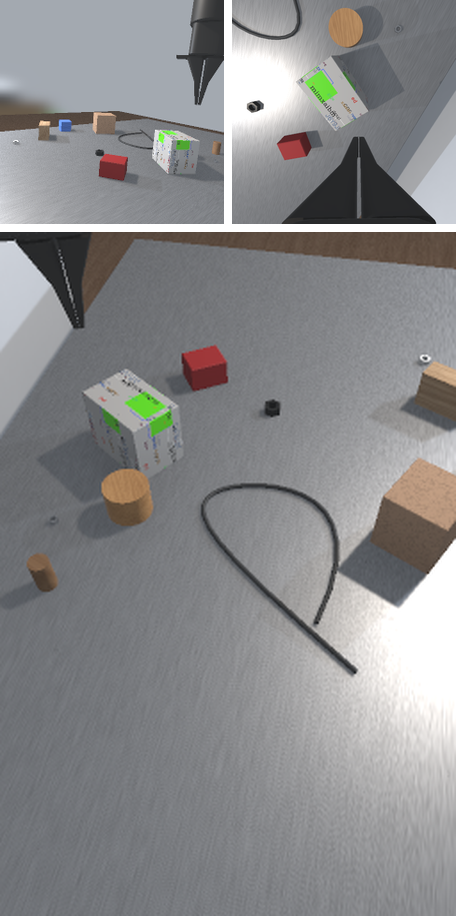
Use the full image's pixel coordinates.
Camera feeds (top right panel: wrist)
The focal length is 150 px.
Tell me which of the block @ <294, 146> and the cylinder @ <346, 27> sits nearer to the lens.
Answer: cylinder
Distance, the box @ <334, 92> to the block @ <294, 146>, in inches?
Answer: 6.0
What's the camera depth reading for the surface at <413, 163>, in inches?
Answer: 19.5
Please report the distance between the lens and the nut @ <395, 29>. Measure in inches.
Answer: 9.2
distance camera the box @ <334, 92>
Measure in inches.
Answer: 8.4
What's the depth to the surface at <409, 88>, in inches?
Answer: 10.6
